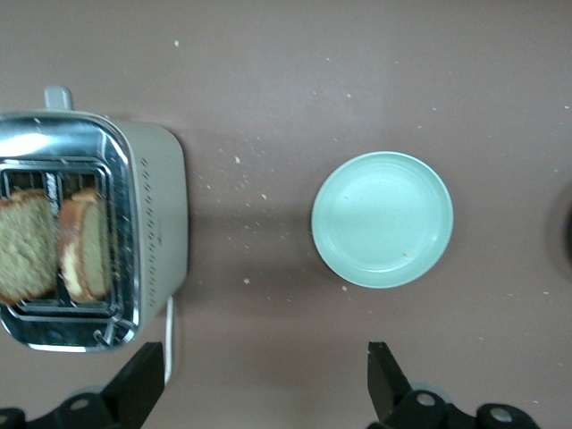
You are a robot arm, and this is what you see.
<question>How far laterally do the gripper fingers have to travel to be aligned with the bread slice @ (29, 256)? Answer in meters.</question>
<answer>left 0.246 m</answer>
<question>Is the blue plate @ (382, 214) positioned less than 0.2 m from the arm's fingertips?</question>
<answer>no</answer>
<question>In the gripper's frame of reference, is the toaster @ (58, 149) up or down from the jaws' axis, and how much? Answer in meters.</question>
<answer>up 0.113 m</answer>
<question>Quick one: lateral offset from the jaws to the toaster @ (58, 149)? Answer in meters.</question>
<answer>left 0.207 m</answer>
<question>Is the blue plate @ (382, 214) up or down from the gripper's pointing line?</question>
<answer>up</answer>
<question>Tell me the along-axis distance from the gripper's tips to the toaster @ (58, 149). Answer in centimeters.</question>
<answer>16.9 cm</answer>
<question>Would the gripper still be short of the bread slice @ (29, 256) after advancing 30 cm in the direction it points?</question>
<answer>no</answer>
